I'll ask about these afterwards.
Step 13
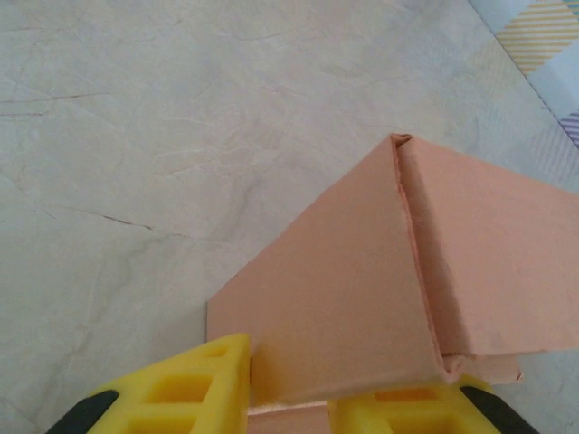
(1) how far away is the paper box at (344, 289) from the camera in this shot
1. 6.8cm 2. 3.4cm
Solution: 1
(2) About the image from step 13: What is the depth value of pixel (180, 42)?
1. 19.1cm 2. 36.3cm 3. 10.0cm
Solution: 1
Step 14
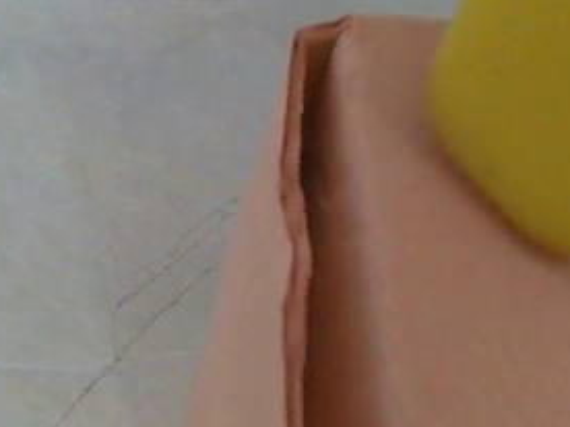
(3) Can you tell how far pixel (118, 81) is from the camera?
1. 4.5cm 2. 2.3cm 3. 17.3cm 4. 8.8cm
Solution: 3
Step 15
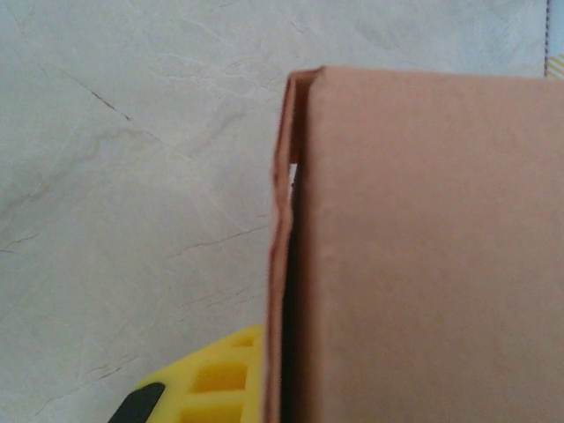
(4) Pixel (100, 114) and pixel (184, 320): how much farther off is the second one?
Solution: 2.7cm
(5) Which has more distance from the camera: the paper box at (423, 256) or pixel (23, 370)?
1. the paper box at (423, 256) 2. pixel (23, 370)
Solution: 2
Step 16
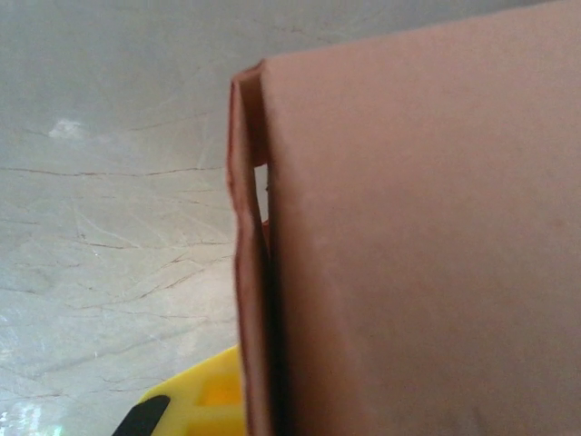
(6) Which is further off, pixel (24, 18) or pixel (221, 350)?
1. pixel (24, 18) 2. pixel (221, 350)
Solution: 2
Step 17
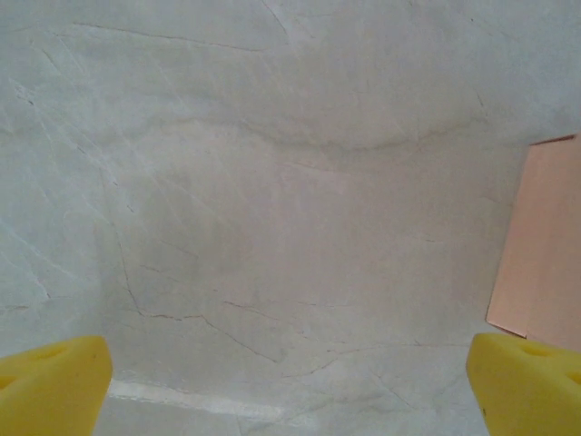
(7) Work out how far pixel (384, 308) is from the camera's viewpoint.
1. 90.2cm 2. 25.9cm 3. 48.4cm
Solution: 2
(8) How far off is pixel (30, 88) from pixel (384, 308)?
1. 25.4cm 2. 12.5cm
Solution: 1
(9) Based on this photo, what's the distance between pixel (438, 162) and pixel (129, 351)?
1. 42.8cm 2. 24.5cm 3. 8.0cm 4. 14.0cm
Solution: 2
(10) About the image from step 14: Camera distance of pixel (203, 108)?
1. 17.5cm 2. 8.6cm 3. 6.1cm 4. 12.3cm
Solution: 1
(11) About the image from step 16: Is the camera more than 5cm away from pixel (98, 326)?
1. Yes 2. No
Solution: 1
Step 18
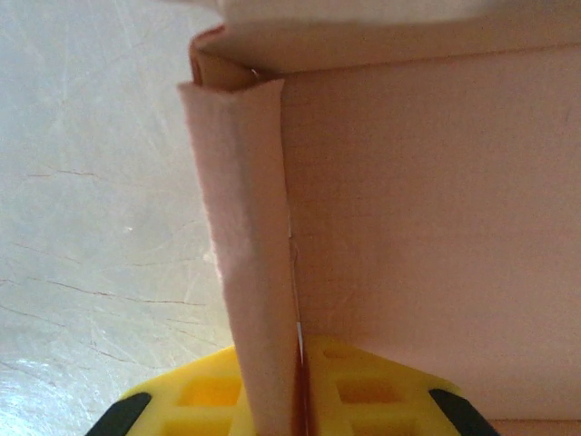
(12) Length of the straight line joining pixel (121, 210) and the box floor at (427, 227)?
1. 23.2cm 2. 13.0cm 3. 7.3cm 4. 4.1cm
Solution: 3
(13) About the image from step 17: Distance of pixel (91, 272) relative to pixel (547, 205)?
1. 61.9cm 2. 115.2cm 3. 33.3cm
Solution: 3
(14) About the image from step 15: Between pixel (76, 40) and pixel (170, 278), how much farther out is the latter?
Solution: 2.9cm
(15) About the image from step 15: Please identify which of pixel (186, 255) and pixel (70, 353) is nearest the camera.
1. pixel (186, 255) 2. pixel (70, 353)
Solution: 2
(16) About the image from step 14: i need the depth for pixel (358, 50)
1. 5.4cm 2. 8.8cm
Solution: 1
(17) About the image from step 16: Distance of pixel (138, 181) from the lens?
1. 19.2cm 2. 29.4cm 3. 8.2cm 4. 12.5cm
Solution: 3
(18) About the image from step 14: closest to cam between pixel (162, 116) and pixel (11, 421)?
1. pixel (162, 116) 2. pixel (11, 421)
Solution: 2
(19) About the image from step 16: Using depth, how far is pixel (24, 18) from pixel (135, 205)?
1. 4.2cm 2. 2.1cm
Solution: 1
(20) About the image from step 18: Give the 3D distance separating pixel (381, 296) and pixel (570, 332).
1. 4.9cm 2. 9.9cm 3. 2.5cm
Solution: 1
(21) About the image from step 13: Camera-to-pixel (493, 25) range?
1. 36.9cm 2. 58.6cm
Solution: 2
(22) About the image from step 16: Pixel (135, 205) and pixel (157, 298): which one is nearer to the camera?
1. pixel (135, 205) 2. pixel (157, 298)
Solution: 1
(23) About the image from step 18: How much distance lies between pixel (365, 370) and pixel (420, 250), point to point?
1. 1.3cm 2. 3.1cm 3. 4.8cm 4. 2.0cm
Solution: 2
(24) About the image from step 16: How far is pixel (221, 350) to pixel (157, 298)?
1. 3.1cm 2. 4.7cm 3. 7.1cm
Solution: 2
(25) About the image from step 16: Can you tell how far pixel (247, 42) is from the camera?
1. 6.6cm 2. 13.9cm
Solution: 1
